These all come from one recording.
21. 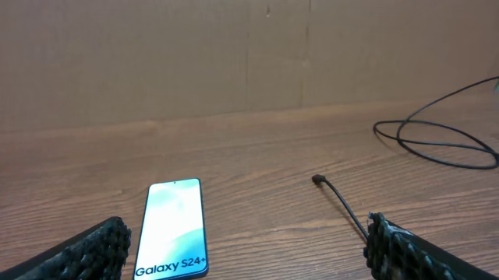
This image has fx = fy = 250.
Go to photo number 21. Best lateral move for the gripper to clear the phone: right.
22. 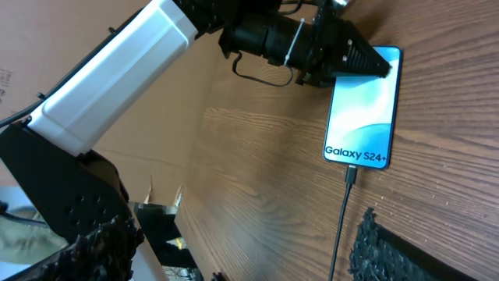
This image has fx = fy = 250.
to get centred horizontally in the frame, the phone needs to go left.
